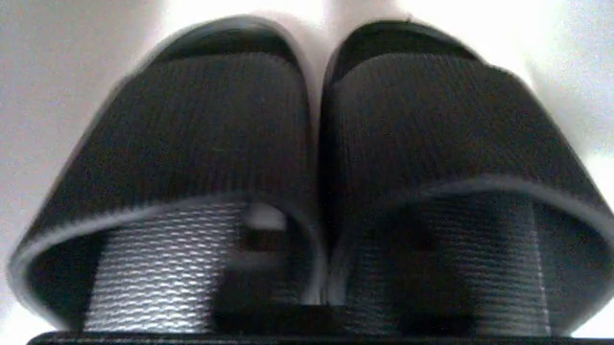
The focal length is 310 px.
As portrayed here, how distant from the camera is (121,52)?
0.769ft
